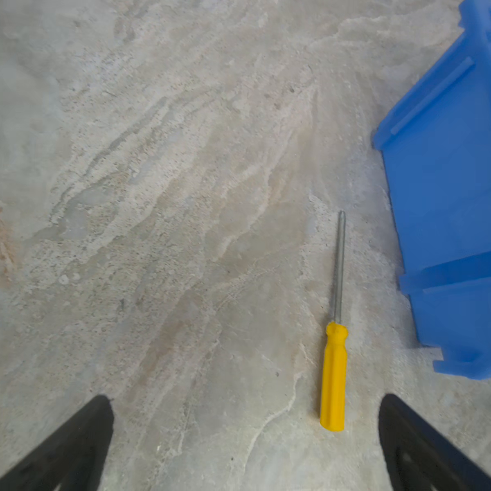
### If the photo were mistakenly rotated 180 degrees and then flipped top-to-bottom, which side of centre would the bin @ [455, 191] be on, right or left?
left

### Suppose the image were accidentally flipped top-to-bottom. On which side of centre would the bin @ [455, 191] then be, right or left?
right

